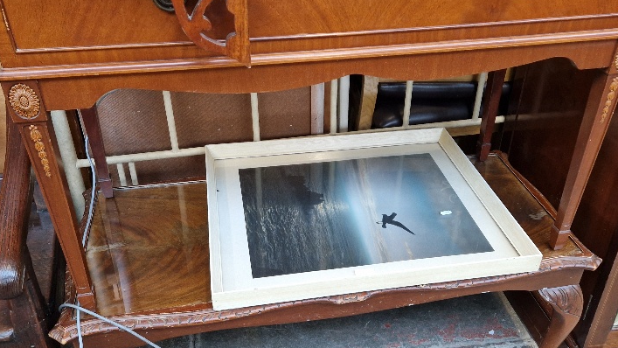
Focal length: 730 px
- How long is the framed print seen at (353, 218), measured along its longest visible side? No need to be exact. Tell me briefly.
- 0.5m, roughly.
- Tell me how far into the scene the framed print seen at (353, 218) sits, measured from the camera. No need to be exact. Answer in a sentence.
- That's 1.3m.
